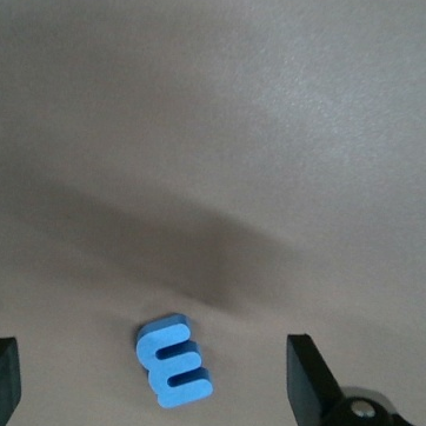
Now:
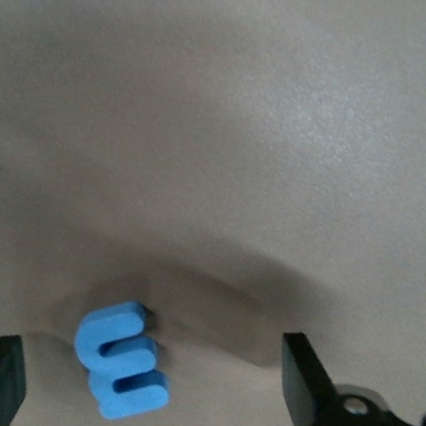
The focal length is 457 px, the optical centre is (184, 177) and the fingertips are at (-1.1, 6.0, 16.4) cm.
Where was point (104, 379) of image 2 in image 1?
[160, 377]
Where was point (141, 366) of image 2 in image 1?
[190, 365]
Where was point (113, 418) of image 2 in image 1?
[168, 407]
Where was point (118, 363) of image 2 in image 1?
[171, 363]
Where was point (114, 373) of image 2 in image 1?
[169, 372]
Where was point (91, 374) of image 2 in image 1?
[150, 374]
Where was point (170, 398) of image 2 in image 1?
[213, 388]
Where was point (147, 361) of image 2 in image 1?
[194, 361]
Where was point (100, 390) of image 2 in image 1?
[158, 385]
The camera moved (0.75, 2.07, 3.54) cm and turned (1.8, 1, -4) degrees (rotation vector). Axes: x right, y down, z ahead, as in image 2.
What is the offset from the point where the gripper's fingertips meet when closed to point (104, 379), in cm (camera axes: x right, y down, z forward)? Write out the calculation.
In image 1: (160, 377)
Lens distortion: small
With the camera's turn undone = (160, 377) rotated by (-1.8, -1, 4) degrees = (137, 392)
Shift in x = 137 - 104 = 33 px
Pixels from centre = 137 - 184 = -47 px
Depth = (focal length * move right - pixels from centre * move ahead) / shift = (457 * 0.75 - (-47) * 3.54) / 33 = (342.75 - (-166.38)) / 33 = 509.13 / 33 = 15.4 cm
Right of the camera = (x - centre x) * depth / focal length = (104 - 184) * 15.4 / 457 = -2.7 cm
Down from the camera = (y - centre y) * depth / focal length = (379 - 177) * 15.4 / 457 = 6.8 cm
From the fingertips = (right, down, depth) - fingertips = (-2.7, 6.8, 15.4) - (-1.1, 6.0, 16.4) = (-1.6, 0.8, -1.0) cm
Would the fingertips close on that exact spot? yes
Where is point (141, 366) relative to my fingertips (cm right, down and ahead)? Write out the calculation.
In image 1: (190, 365)
Lens distortion: small
With the camera's turn undone = (190, 365) rotated by (-1.8, -1, 4) degrees = (168, 382)
Shift in x = 168 - 141 = 27 px
Pixels from centre = 168 - 184 = -16 px
Depth = (focal length * move right - pixels from centre * move ahead) / shift = (457 * 0.75 - (-16) * 3.54) / 27 = (342.75 - (-56.64)) / 27 = 399.39 / 27 = 14.8 cm
Right of the camera = (x - centre x) * depth / focal length = (141 - 184) * 14.8 / 457 = -1.4 cm
Down from the camera = (y - centre y) * depth / focal length = (366 - 177) * 14.8 / 457 = 6.1 cm
From the fingertips = (right, down, depth) - fingertips = (-1.4, 6.1, 14.8) - (-1.1, 6.0, 16.4) = (-0.3, 0.1, -1.6) cm
Would the fingertips close on that exact spot? yes
